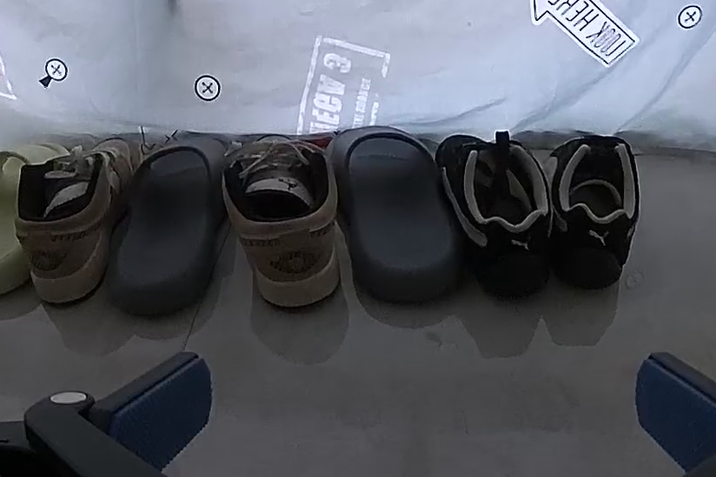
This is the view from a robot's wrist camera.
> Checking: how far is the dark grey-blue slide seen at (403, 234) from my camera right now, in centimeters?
Around 57.8 cm.
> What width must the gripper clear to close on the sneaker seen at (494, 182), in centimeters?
Around 7.9 cm.
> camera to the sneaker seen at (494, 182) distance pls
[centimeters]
Around 56.6 cm.
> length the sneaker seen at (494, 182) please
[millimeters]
Around 142 mm.
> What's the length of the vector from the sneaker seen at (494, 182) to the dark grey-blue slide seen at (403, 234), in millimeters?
Around 92 mm.
